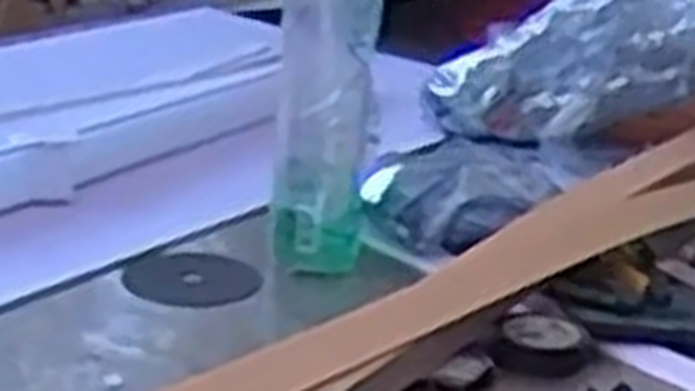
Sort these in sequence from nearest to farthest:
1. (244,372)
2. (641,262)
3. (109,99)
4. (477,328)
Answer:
(244,372) < (477,328) < (641,262) < (109,99)

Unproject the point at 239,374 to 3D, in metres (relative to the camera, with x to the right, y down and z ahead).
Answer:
(-0.055, 0.092, 0.799)

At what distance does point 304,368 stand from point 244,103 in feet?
1.800

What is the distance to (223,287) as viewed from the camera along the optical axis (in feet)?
3.287

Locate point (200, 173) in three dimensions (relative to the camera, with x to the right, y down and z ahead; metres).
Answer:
(-0.117, -0.018, 1.238)

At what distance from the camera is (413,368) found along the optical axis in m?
0.876

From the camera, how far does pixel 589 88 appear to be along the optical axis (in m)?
1.331

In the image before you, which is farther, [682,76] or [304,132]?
[682,76]

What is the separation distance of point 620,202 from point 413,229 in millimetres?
155

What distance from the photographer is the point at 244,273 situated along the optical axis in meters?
1.023

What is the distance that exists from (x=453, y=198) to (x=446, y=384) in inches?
8.90

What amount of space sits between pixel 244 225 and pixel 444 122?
0.315 meters

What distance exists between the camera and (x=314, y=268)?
3.455 ft

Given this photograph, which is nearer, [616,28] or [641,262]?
[641,262]

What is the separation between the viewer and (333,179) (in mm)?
1014

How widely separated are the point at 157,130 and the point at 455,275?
38.2 centimetres

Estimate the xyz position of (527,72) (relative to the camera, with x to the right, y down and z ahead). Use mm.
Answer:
(159, -109, 1347)

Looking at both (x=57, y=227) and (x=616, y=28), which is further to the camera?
(x=616, y=28)

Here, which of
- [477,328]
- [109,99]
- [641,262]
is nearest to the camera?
[477,328]

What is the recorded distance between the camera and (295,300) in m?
1.035

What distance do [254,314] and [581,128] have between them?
1.414ft

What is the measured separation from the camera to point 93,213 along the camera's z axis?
3.736 ft

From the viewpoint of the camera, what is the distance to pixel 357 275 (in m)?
1.070
